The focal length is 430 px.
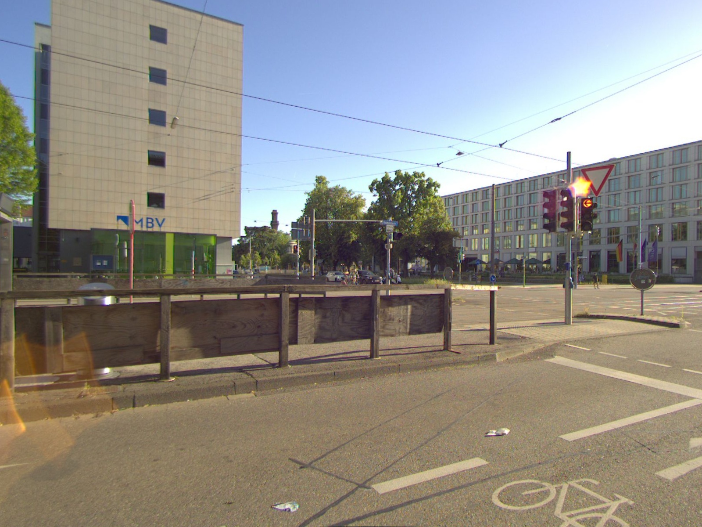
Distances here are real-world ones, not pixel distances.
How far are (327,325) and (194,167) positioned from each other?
116 ft

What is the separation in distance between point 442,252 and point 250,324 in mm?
53713

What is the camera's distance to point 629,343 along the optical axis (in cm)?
839

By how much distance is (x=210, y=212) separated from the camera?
38.6 meters

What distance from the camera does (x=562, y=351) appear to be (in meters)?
7.53

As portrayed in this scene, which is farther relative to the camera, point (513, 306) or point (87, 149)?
point (87, 149)

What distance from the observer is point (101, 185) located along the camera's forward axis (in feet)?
114

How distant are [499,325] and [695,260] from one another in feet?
264

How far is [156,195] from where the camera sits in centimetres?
4084

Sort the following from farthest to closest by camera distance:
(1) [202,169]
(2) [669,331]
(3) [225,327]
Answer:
(1) [202,169] → (2) [669,331] → (3) [225,327]

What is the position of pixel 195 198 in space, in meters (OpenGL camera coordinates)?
(-13.35, 5.40, -38.08)

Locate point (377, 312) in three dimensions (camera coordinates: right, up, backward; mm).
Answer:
(399, -708, -6496)

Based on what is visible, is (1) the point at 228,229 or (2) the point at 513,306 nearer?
(2) the point at 513,306

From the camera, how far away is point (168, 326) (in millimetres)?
5215

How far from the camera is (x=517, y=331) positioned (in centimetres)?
942

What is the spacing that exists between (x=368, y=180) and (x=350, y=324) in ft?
202

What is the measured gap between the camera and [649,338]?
8.91m

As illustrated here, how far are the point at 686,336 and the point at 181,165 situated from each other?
37013 millimetres

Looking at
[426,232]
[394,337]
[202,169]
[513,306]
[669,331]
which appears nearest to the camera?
[394,337]

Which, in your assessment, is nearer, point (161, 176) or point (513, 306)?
point (513, 306)

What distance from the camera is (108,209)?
115 ft

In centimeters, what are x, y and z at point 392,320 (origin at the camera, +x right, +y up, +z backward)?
(65, -84, -666)

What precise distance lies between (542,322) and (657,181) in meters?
82.7
